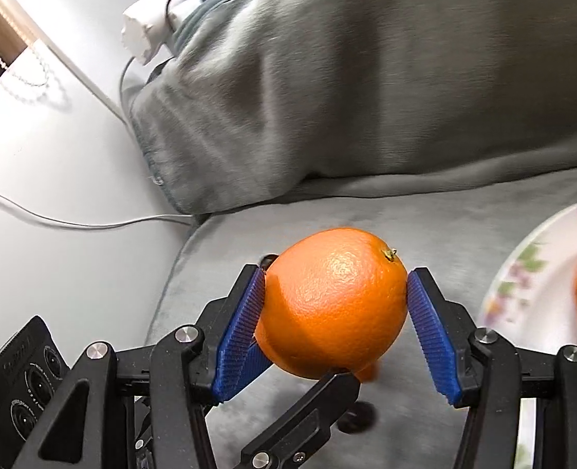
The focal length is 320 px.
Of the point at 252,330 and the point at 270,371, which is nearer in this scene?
the point at 252,330

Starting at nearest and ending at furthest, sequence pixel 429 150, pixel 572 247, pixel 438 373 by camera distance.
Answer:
pixel 438 373 → pixel 572 247 → pixel 429 150

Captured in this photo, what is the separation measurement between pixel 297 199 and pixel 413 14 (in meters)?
0.243

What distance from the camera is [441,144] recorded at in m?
0.212

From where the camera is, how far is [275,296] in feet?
0.408

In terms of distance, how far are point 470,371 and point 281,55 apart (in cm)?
20.4

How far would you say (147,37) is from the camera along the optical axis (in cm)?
23.6

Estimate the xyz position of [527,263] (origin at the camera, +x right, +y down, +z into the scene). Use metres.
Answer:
(0.135, 0.021, 0.144)

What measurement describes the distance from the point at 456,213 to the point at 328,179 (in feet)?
0.459

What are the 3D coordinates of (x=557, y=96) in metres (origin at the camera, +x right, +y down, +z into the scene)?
(0.163, -0.080, 0.127)

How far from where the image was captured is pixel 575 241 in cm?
12.9

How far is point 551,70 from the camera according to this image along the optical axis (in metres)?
0.113

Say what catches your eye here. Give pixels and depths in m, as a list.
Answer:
- grey blanket (432, 100): 0.175 m
- flowered plate (535, 259): 0.142 m

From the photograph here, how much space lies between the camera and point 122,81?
369 millimetres

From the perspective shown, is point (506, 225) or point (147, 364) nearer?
point (147, 364)

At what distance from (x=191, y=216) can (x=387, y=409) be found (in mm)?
384

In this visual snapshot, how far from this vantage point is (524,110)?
148 mm

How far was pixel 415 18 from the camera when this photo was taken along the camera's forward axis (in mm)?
134
